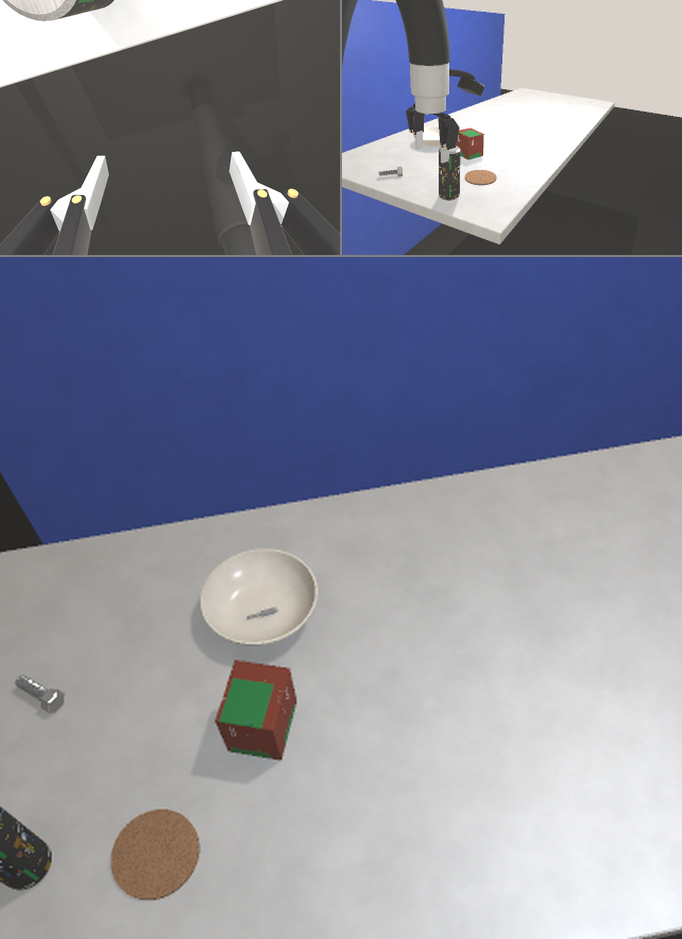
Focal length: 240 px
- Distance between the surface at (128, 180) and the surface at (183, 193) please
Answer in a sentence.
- In the real scene, the surface at (128, 180) and the surface at (183, 193) are separated by 1 ft, point to point.
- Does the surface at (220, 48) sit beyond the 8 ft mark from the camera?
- No
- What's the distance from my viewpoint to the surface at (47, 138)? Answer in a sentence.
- From the lens, the surface at (47, 138) is about 4 ft away.
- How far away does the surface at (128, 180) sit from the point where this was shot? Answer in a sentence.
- Along the camera's viewing axis, the surface at (128, 180) is 5 ft out.
